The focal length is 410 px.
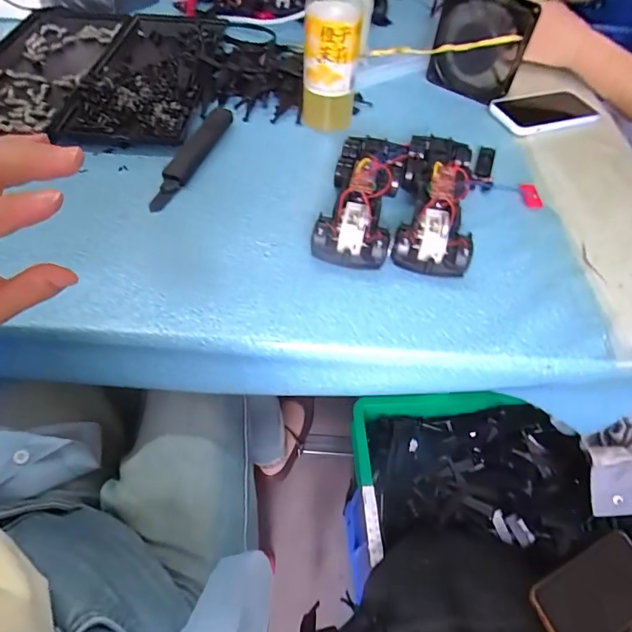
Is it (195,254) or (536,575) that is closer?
(195,254)

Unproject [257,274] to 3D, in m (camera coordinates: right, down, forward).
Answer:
(-0.056, -0.040, 0.401)

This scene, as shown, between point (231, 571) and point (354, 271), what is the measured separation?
28.6 centimetres

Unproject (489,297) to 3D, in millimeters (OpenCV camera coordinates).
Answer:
(167, -18, 398)

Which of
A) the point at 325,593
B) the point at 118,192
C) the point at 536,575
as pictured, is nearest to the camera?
the point at 118,192

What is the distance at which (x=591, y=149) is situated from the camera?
548 millimetres

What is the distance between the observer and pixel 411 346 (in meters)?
0.363

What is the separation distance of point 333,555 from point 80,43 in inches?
42.00

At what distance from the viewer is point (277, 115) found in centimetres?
56.7

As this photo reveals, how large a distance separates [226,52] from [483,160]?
0.435m

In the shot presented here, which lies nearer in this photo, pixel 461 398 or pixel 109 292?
pixel 109 292

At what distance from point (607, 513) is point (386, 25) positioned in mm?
853

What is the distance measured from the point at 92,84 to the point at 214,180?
0.770 feet

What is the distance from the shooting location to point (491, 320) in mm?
384

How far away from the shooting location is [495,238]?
0.449m

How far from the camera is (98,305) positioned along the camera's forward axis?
0.369 m

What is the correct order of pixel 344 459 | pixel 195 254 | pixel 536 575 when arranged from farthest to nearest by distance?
1. pixel 344 459
2. pixel 536 575
3. pixel 195 254

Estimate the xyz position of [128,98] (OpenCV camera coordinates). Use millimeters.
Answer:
(-242, -280, 535)

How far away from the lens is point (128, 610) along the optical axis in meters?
0.289

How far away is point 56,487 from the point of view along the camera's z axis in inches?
16.60

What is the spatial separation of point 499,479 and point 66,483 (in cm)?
55.9

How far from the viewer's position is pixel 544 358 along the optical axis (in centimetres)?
36.5

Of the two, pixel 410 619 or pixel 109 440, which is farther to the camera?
pixel 109 440
